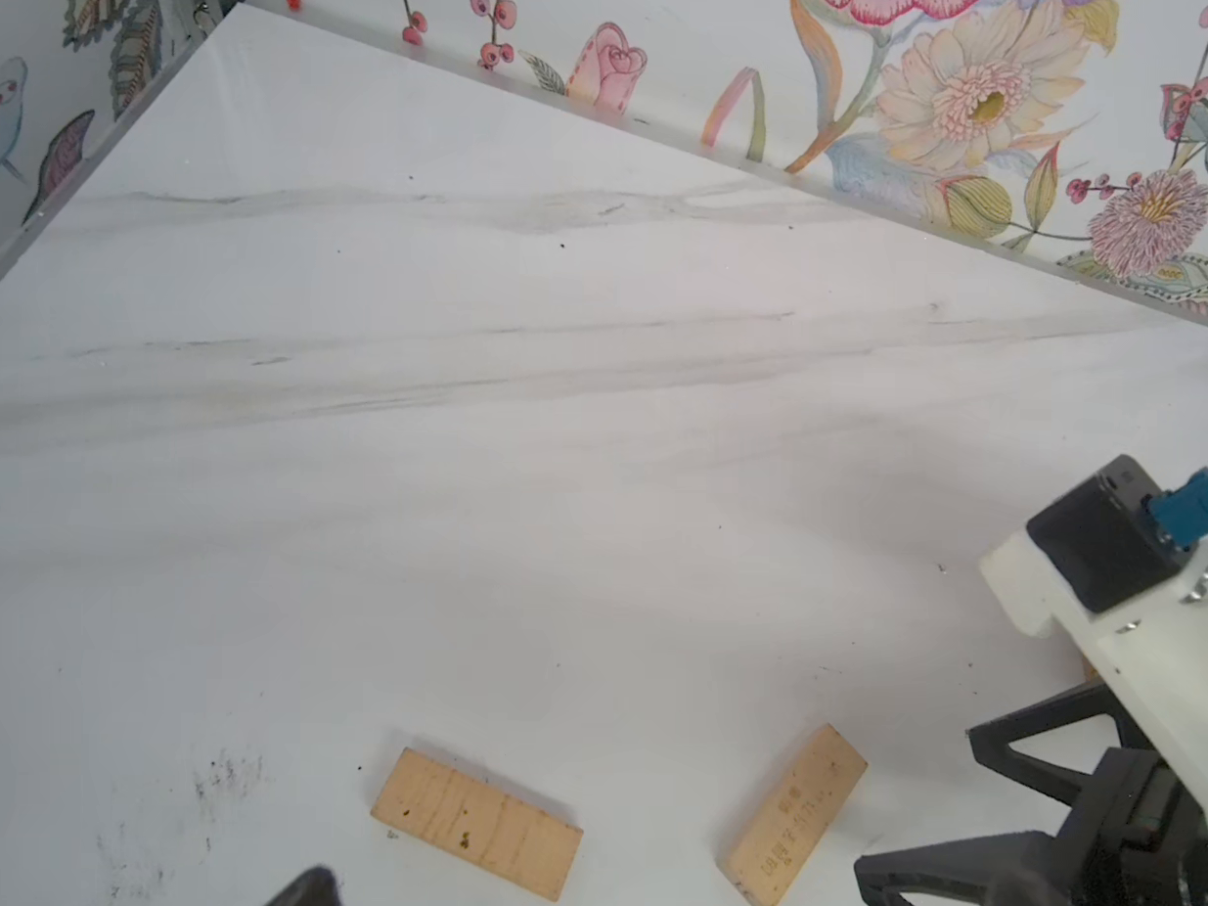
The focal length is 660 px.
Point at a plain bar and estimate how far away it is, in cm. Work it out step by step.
Position in the image: (476, 838)
Endpoints: (387, 779), (571, 866)
Size in the image = sqrt((571 - 387)^2 + (866 - 779)^2) = 204 px
Actual size: about 7.5 cm
Depth = focal length * actual size / size in the image = 660 * 7.5 / 204 = 24.3 cm
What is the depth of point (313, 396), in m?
0.324
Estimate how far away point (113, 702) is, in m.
0.248
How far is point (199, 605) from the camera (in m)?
0.270
